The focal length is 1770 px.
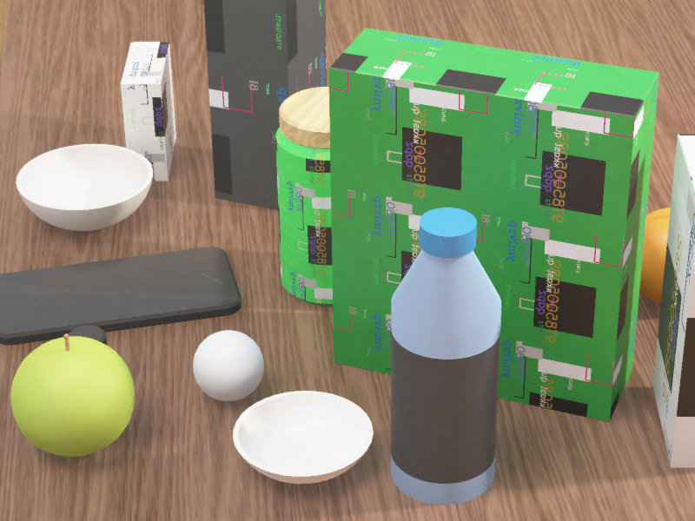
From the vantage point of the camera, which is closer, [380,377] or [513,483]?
[513,483]

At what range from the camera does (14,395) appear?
3.307 feet

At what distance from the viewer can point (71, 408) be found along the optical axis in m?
0.990

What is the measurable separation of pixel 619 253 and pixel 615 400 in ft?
0.364

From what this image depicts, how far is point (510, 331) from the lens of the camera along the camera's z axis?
104.4 cm

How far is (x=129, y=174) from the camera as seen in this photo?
1.280 metres

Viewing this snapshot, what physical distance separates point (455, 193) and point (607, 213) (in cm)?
8.8

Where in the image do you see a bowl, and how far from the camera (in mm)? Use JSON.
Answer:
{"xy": [85, 185], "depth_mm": 1287}

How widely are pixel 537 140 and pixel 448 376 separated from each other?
14.0 cm

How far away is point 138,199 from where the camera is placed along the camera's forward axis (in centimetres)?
123.0

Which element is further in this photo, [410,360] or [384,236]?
[384,236]

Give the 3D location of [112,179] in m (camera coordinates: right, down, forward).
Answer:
(-0.171, -0.059, 1.286)

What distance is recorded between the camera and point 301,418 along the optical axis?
1.044 metres

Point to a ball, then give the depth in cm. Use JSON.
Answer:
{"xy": [228, 366], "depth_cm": 104.7}

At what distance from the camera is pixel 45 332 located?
1.127 m

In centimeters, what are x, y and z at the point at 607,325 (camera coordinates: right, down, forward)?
(14.9, 3.7, 101.6)

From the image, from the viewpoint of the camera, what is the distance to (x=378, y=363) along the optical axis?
3.585 ft

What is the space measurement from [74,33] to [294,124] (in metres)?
0.490

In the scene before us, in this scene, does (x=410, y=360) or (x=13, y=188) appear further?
(x=13, y=188)
